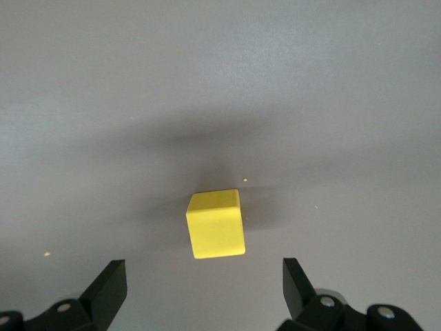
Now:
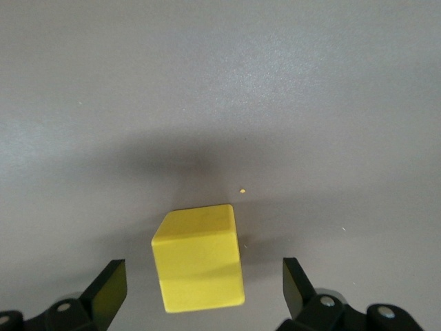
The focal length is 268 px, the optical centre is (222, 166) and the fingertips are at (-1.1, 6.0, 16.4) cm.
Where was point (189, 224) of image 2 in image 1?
[208, 202]
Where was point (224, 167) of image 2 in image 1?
[231, 158]
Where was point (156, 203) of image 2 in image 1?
[182, 184]
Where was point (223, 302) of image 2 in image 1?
[232, 252]
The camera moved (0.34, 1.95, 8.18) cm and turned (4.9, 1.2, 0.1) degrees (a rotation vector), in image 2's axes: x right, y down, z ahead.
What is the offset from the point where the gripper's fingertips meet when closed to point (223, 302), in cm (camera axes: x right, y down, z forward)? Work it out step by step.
Same point in image 1: (232, 252)
Lens distortion: small
Without the rotation = (232, 252) rotated by (-4.9, -1.2, -0.1) degrees = (227, 278)
Disparity in y = 278 − 302 = -24 px
Pixels from centre = 278 − 166 = 112 px
Depth = (focal length × move down − pixels from centre × move ahead) / disparity = (268 × 1.95 − 112 × 8.18) / (-24) = (522.6 − 916.16) / (-24) = -393.56 / (-24) = 16.4 cm
Right of the camera = (x − centre x) × depth / focal length = (223 − 222) × 16.4 / 268 = 0.1 cm
Down from the camera = (y − centre y) × depth / focal length = (302 − 166) × 16.4 / 268 = 8.3 cm
Offset = (right, down, depth) − fingertips = (0.1, 8.3, 16.4) − (-1.1, 6.0, 16.4) = (1.2, 2.3, 0.0) cm
Is that point where the fingertips would close? no
